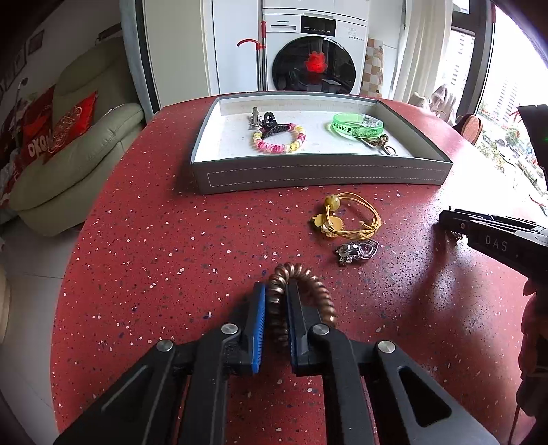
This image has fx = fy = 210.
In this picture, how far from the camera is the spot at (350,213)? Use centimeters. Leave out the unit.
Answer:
17.4
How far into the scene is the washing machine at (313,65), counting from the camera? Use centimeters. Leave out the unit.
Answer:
90.8
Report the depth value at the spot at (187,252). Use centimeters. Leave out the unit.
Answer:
15.1
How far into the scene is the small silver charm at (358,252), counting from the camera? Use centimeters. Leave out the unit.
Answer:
14.4
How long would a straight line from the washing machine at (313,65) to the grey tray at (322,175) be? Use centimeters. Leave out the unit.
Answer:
117.3
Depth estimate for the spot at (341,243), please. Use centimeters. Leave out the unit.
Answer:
15.5
